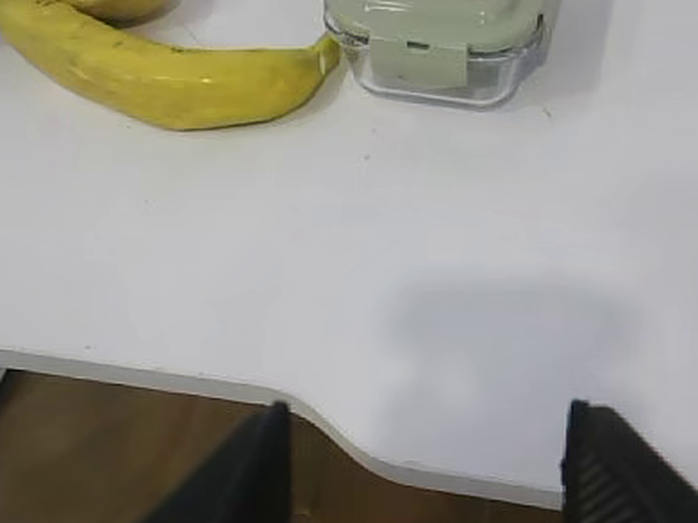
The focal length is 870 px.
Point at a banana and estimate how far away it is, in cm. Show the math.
Location: (170, 86)
Endpoints: (11, 43), (312, 93)
Span in pixels = sqrt((312 - 11)**2 + (93 - 43)**2) = 305 px
Physical span ~ 16.0 cm
Distance from the camera = focal length * physical span / span in pixels = 870 * 16.0 / 305 = 45.6 cm
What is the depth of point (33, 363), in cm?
37.7
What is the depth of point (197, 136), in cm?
44.3
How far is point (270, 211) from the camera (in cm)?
41.3
